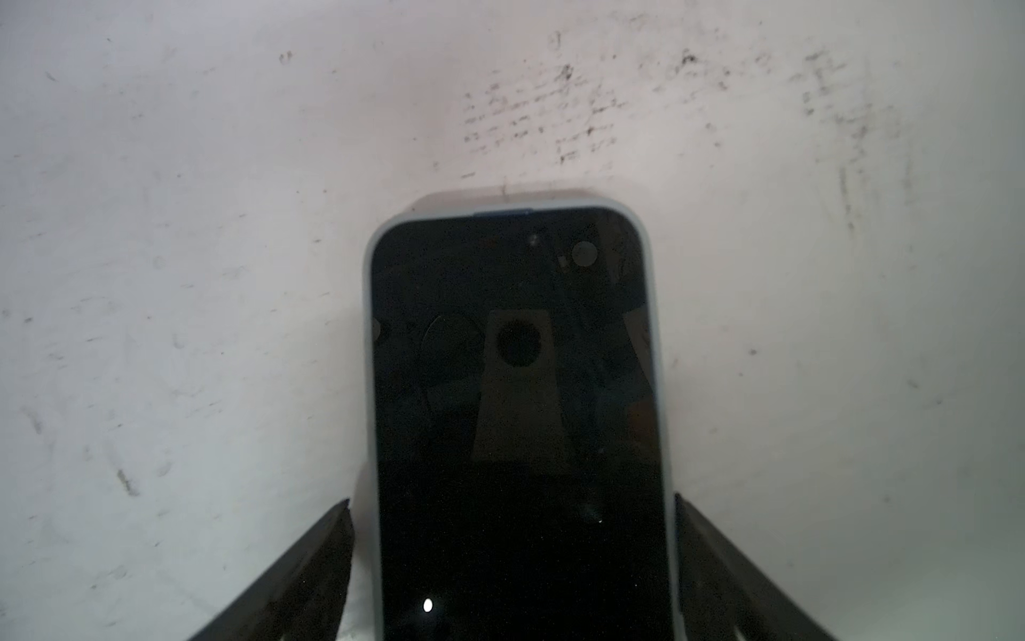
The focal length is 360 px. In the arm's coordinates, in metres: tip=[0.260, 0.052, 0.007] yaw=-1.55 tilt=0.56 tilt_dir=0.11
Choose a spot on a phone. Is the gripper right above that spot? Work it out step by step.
Phone: pixel (521, 544)
Spot straight below the gripper: (511, 521)
Error right in the image ≈ 0.002 m
Error up in the image ≈ -0.004 m
Image right, in the arm's axes = (cos(yaw), sin(yaw)) = (cos(-1.55), sin(-1.55)) = (0.021, -1.000)
Image up, in the arm's axes = (-sin(yaw), cos(yaw)) = (1.000, 0.021)
Move = error right × image right + error up × image up = 0.002 × (0.021, -1.000) + (-0.004) × (1.000, 0.021) = (-0.004, -0.002) m
Goal = tip + move = (0.260, 0.052) + (-0.004, -0.002) = (0.256, 0.050) m
Distance to move = √((-0.004)² + (-0.002)²) = 0.004 m
Lined up (within 0.02 m)? 0.004 < 0.02, so yes
